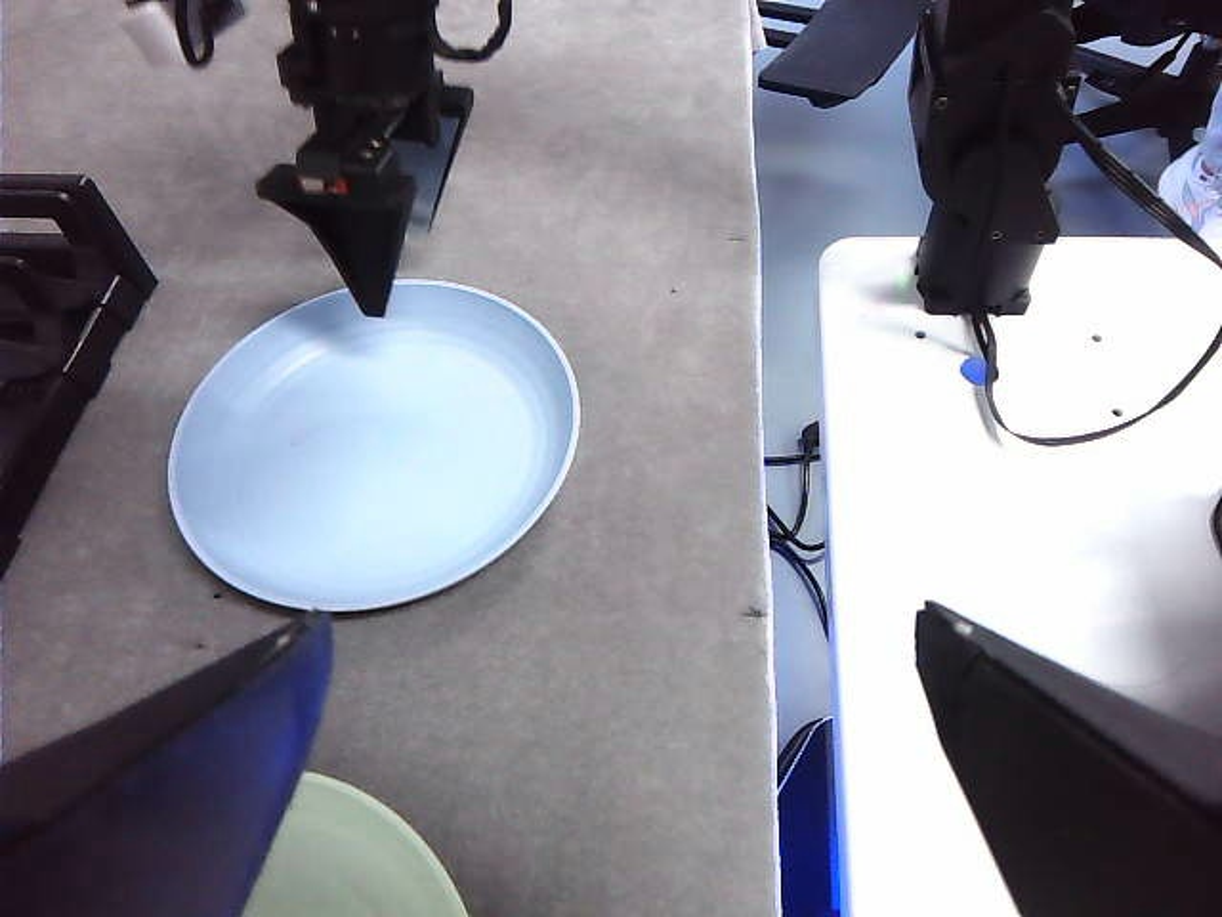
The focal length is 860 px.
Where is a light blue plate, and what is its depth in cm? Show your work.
Location: (363, 459)
Opposite edges: (169, 480), (580, 413)
Apparent span = sqrt((580 - 169)^2 + (480 - 413)^2) = 416 px
True span ≈ 20.1 cm
Depth = focal length * true span / apparent span = 860 * 20.1 / 416 = 41.6 cm
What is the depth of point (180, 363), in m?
0.495
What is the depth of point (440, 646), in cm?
39.1
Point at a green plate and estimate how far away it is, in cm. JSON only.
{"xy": [346, 858], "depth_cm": 33.3}
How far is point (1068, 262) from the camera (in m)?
0.511
